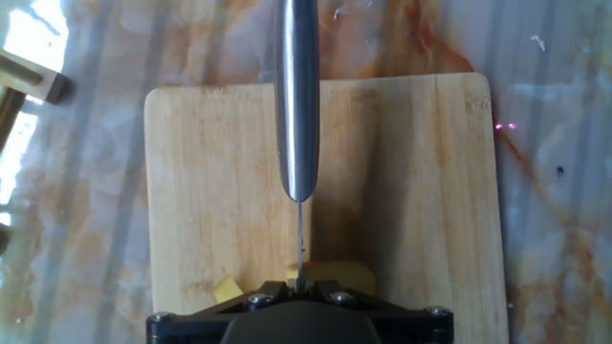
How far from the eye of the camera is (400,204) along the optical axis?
292 millimetres

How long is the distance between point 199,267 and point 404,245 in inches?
5.37

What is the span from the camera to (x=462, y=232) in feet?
0.967

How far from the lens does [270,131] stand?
286 millimetres

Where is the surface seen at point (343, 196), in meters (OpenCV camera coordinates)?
(0.023, 0.019, 0.289)

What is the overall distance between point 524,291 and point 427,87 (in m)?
0.164

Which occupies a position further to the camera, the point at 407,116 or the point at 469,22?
the point at 469,22

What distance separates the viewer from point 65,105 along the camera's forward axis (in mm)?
294

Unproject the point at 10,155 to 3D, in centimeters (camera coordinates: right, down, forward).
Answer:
(-20.0, -0.9, 29.0)

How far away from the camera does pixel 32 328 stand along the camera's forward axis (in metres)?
0.287

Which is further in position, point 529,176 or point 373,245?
point 529,176

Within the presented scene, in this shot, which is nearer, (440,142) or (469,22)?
(440,142)

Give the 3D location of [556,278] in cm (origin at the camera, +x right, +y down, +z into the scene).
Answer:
(18.0, 8.0, 31.7)

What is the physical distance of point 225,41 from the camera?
304 millimetres

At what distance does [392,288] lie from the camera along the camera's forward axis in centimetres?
29.0

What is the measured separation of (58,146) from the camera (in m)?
0.293

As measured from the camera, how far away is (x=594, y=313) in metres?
0.318

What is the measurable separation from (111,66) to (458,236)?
0.264 m

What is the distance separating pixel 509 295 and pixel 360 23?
8.82 inches

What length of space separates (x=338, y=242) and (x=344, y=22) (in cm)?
15.6

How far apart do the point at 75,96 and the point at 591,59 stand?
373 millimetres
